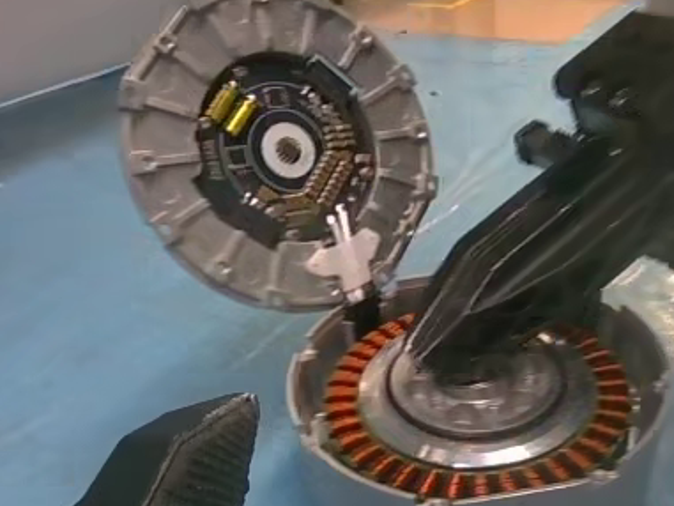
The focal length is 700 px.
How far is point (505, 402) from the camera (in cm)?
15.9
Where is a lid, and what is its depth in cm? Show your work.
Pixel: (269, 114)
Opposite edges: (148, 46), (404, 250)
Size in the image = sqrt((404 - 148)^2 + (250 - 46)^2) = 327 px
True size ≈ 7.7 cm
Depth = focal length * true size / size in the image = 700 * 7.7 / 327 = 16.5 cm
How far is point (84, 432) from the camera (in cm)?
21.3
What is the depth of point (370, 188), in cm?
18.5
